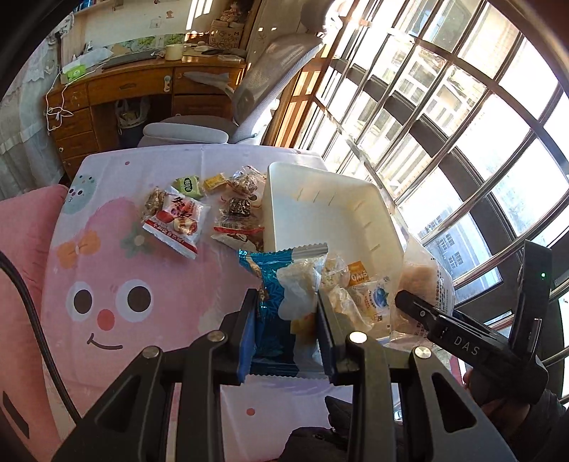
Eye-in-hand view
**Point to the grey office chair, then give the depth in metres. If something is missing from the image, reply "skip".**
249,89, 0.71 m

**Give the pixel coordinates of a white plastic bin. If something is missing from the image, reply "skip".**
320,210

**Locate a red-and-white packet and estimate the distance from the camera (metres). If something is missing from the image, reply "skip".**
178,220, 0.31 m

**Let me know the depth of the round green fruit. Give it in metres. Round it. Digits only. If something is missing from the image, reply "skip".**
skip

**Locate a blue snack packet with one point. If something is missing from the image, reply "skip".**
274,295

